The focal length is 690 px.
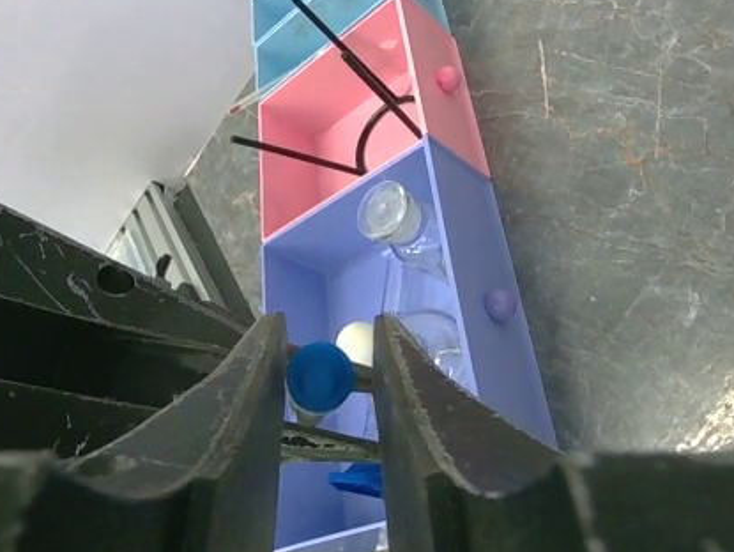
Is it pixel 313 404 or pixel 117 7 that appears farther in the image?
pixel 117 7

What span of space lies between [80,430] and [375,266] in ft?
1.273

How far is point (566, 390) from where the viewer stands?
1.338ft

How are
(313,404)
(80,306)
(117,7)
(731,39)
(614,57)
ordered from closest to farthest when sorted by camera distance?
(313,404) → (80,306) → (731,39) → (614,57) → (117,7)

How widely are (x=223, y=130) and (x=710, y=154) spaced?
0.554 m

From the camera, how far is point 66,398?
16.4 cm

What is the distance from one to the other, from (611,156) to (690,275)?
0.311 ft

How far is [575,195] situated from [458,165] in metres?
0.077

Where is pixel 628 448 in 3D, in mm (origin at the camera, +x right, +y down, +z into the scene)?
(138, 90, 374)

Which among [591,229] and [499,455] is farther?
[591,229]

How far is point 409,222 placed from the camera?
1.379ft

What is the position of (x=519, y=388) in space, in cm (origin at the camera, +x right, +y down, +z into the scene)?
(8.5, 6.3, 39.6)

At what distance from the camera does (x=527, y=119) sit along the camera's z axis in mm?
488

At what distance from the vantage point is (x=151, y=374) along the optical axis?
19.0cm

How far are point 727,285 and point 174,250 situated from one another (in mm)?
581

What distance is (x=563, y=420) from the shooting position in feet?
1.323

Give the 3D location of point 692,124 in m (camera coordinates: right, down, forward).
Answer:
(0.189, -0.088, 0.403)

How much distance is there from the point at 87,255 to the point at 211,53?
2.315 feet

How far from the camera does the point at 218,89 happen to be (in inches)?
33.25

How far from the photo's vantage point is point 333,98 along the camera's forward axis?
609 mm

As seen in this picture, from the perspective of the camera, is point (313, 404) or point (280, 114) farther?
point (280, 114)

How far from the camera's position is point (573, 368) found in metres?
0.408

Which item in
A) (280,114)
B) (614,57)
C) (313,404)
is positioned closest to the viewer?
(313,404)
